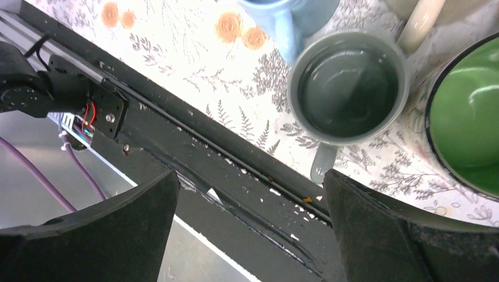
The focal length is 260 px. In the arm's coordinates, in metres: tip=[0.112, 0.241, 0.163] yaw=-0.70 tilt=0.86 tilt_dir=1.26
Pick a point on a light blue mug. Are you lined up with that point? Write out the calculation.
Light blue mug: at (290, 20)
Where the gripper would land if lowered vertically: (308, 147)
Error right in the picture ≈ -0.001 m
Error up in the picture ≈ 0.118 m
Picture right, in the arm's axes = (cos(yaw), sin(yaw)) = (cos(-0.70), sin(-0.70)) = (0.765, -0.644)
Picture up, in the arm's axes = (-sin(yaw), cos(yaw)) = (0.644, 0.765)
Move = error right * picture right + error up * picture up = -0.001 * (0.765, -0.644) + 0.118 * (0.644, 0.765) = (0.075, 0.091) m
Target = tip + move = (0.112, 0.241) + (0.075, 0.091) = (0.187, 0.332) m
Distance to move = sqrt(0.075^2 + 0.091^2) = 0.118 m
Lined up (within 0.02 m)? 0.118 >= 0.02, so no
